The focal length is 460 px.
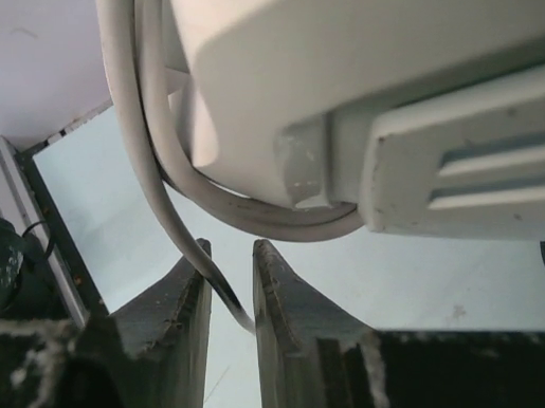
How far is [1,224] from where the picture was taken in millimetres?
393

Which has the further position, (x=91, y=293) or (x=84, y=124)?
(x=84, y=124)

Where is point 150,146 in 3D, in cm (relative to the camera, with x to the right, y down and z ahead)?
(-2.3, -1.1, 8.3)

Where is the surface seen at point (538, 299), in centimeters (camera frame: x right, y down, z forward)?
(22.6, 8.2, 41.1)

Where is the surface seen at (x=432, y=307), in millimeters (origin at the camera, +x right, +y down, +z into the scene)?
(141, 92, 422)

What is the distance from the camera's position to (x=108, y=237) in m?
0.520

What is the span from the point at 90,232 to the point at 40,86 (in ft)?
0.869

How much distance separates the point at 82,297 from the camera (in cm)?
50.0

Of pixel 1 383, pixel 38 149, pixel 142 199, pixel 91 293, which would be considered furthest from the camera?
pixel 38 149

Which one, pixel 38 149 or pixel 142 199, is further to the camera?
pixel 38 149

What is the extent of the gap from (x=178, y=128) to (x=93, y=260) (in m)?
0.470

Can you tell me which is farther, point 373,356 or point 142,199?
point 142,199

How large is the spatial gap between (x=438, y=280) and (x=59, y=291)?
394mm

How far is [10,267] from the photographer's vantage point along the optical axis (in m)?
0.384

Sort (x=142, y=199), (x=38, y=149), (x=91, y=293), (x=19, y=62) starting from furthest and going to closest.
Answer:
(x=38, y=149) → (x=19, y=62) → (x=142, y=199) → (x=91, y=293)

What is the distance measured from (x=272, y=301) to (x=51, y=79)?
66.5 cm

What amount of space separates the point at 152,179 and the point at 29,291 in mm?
428

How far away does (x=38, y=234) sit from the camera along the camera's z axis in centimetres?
53.6

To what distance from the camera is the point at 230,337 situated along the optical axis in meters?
0.436

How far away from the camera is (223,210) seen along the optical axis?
9.2cm

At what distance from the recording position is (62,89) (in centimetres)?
66.2

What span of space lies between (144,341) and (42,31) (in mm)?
653

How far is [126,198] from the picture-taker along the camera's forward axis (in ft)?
1.792
